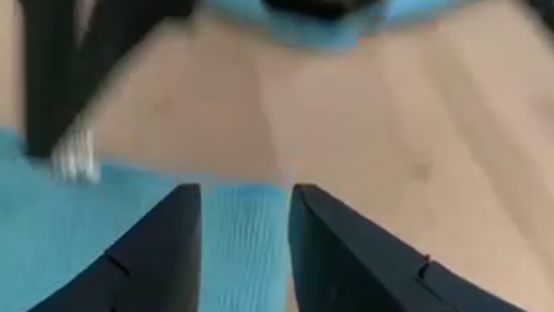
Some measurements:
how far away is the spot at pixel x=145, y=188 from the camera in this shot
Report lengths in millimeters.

231

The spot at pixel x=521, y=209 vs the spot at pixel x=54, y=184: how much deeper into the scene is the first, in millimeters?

42

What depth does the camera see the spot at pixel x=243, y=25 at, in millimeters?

326

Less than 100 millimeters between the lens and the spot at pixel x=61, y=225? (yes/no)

No.

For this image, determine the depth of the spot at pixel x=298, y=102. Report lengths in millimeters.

288

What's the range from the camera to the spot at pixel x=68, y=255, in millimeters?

203

